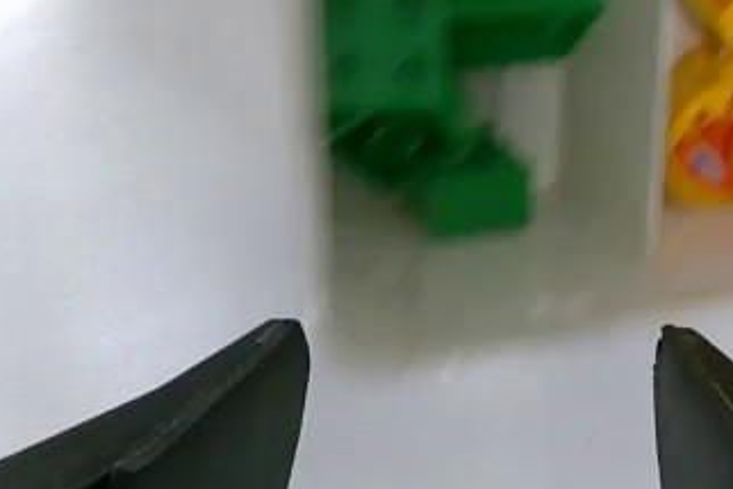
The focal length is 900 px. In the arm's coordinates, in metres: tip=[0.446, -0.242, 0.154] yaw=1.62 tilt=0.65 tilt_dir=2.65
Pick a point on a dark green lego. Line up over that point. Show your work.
Dark green lego: at (508, 21)
Going straight down, the gripper lands at: (336, 183)
Gap right in the image ≈ 0.045 m
Gap up in the image ≈ 0.043 m
Image right, in the arm's axes = (cos(yaw), sin(yaw)) = (cos(1.62), sin(1.62)) = (-0.049, 0.999)
Image up, in the arm's axes = (-sin(yaw), cos(yaw)) = (-0.999, -0.049)
Move = gap right · image right + gap up · image up = 0.045 · (-0.049, 0.999) + 0.043 · (-0.999, -0.049) = (-0.045, 0.043) m
New position = tip + move = (0.446, -0.242) + (-0.045, 0.043) = (0.401, -0.199) m
Length of the move = √((-0.045)² + 0.043²) = 0.062 m
Lined up before the move (within 0.02 m)? 0.062 ≥ 0.02, so no
